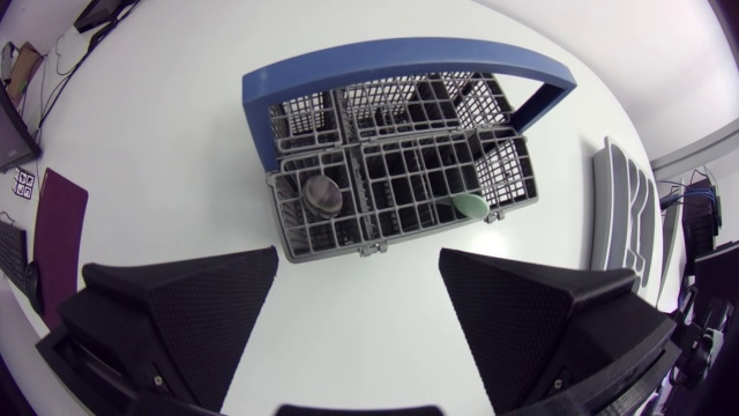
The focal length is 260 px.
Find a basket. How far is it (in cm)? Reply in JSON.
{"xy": [393, 173], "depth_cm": 20.0}
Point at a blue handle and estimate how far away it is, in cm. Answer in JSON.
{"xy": [404, 62], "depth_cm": 9.4}
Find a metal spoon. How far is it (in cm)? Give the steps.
Location: (321, 195)
Edges: (310, 178), (337, 214)
Apparent size = √((337 - 310)² + (214 - 178)²) = 45 px
Real size ≈ 2.8 cm
Distance from the camera = focal length × real size / apparent size = 260 × 2.8 / 45 = 16.2 cm
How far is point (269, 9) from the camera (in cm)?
36.3
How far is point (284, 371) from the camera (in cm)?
24.5
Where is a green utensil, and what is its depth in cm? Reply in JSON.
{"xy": [472, 206], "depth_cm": 16.2}
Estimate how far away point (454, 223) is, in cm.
18.0
